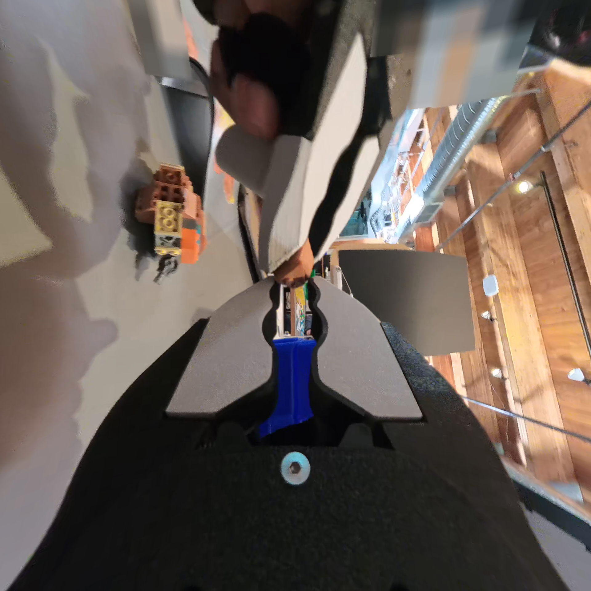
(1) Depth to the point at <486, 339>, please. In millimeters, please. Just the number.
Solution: 4050
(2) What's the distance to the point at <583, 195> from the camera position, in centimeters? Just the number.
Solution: 205.8
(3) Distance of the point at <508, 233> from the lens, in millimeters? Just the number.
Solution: 3285
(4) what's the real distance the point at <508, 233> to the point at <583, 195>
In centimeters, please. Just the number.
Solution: 130.2
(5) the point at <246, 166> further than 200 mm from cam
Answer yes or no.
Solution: no
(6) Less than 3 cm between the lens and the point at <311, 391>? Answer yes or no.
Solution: no
